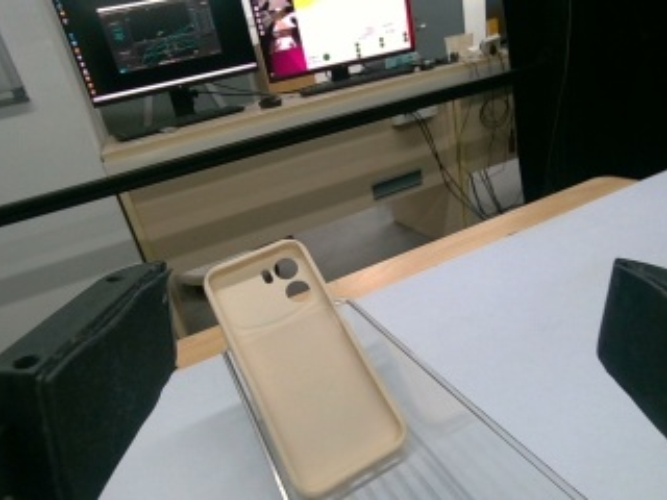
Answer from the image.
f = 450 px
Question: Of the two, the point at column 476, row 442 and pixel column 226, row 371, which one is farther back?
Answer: Pixel column 226, row 371

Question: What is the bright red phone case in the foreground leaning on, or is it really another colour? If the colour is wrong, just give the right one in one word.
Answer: Beige

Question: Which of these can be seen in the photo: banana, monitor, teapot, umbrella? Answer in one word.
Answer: Monitor

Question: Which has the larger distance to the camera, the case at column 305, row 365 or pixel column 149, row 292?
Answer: The case at column 305, row 365

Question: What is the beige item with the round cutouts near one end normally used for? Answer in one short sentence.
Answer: It is a case used to protect a phone.

